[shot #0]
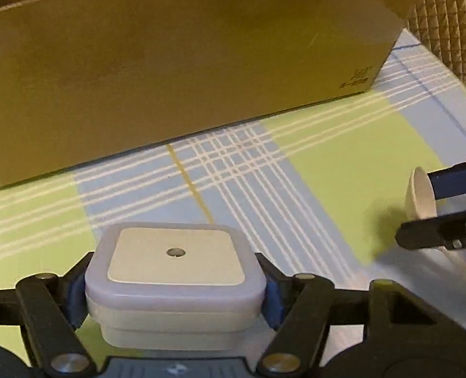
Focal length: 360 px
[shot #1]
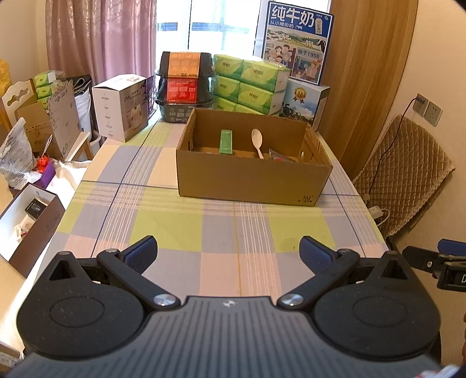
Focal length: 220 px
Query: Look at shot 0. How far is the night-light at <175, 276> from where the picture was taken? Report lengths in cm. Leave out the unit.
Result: 11.1
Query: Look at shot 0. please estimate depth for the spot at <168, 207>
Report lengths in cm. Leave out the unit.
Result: 22.6
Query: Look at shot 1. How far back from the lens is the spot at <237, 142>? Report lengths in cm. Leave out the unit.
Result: 64.2
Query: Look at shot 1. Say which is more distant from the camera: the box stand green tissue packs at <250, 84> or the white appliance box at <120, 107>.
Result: box stand green tissue packs
